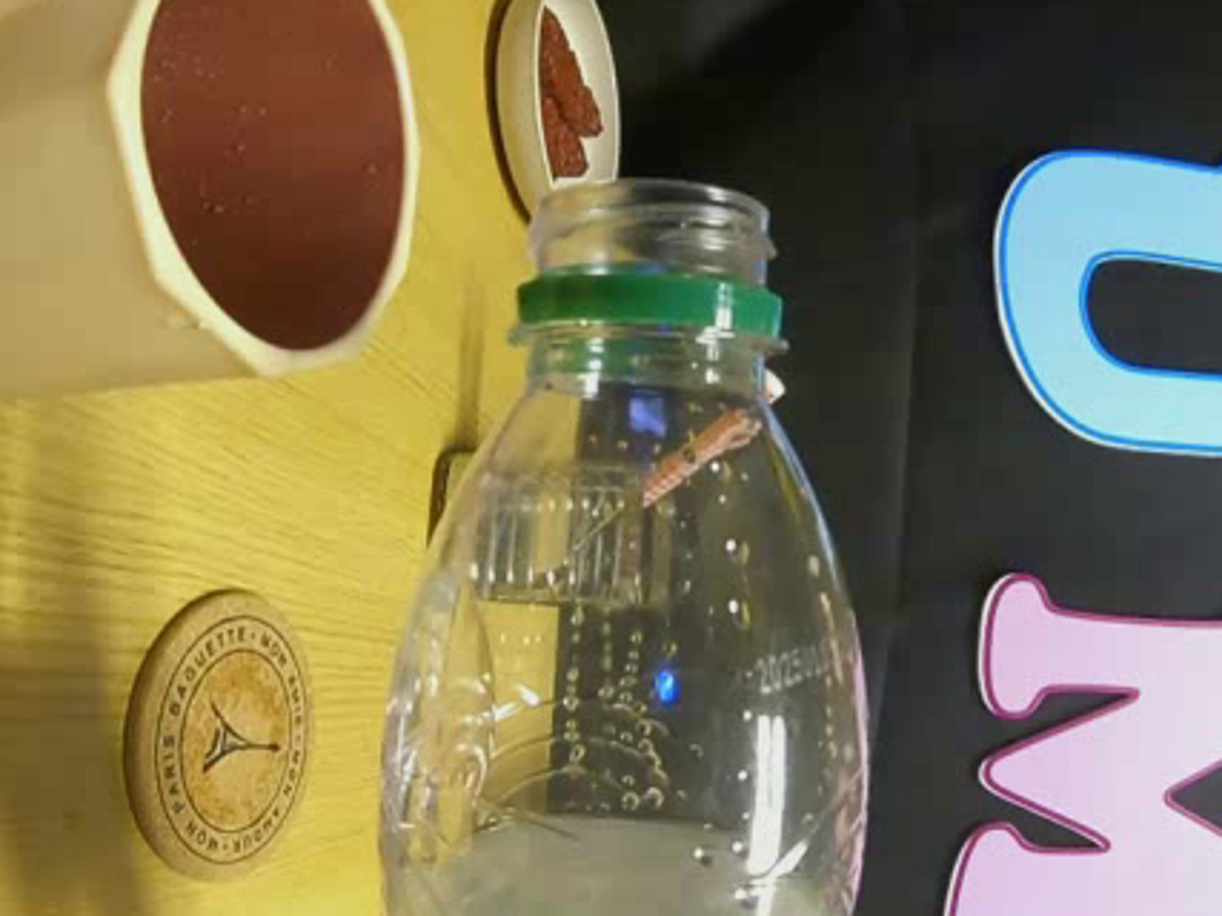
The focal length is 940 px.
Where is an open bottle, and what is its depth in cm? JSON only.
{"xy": [622, 759], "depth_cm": 9.4}
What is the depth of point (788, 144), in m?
0.685
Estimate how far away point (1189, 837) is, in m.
0.616
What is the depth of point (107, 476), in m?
0.205
